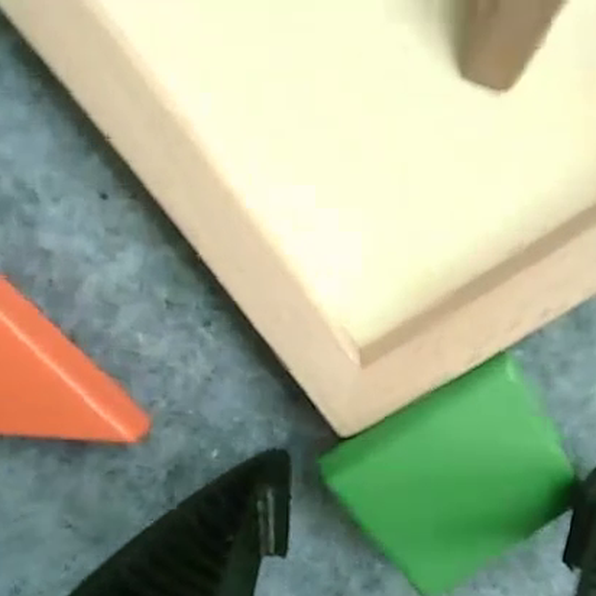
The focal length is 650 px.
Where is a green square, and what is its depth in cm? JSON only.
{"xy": [457, 476], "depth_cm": 10.6}
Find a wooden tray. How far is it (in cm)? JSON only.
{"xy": [397, 216], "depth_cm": 10.0}
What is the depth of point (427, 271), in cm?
10.3
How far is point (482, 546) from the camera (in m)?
0.111
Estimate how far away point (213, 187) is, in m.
0.093
